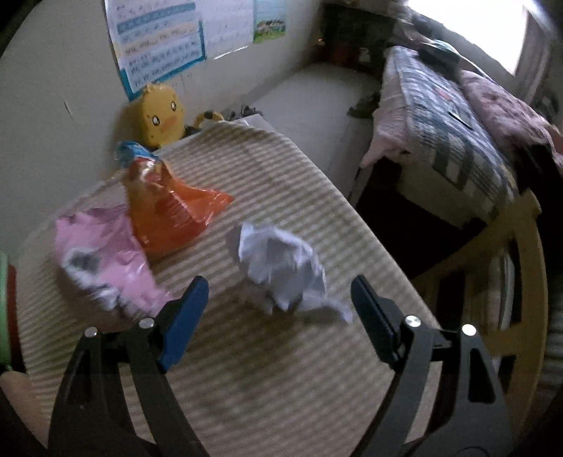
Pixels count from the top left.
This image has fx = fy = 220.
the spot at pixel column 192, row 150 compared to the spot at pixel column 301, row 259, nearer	The spot at pixel column 301, row 259
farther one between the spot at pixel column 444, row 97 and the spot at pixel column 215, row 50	The spot at pixel column 215, row 50
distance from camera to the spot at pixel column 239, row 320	165 mm
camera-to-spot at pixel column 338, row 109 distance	1184 mm
